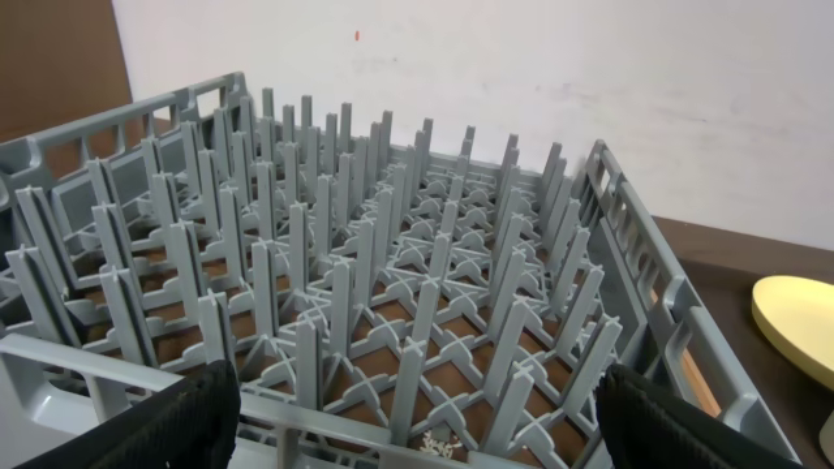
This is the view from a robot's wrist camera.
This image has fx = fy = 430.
The grey dish rack at (421, 293) is located 16.9 centimeters from the end effector's fingertips.
